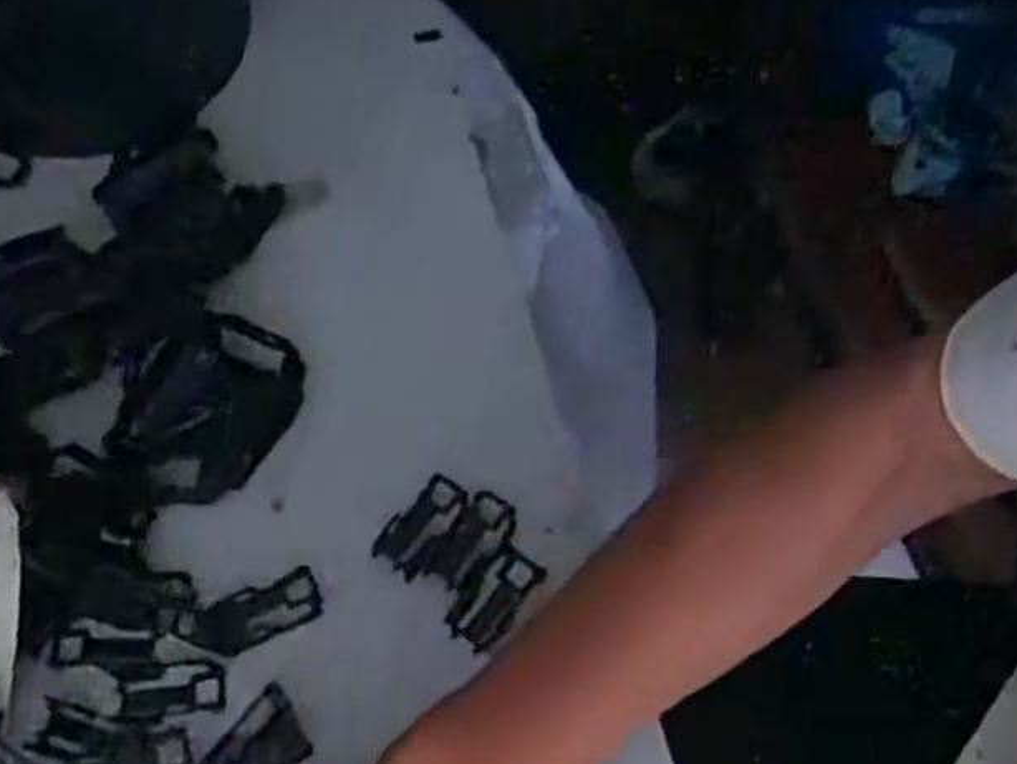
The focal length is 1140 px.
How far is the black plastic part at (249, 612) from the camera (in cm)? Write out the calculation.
Edge pixels: (175, 635), (316, 581)
Physical span ≈ 5.5 cm
Apparent span = √((316 - 175)² + (635 - 581)²) = 151 px
Depth = focal length × physical span / apparent span = 1140 × 5.5 / 151 = 41.5 cm
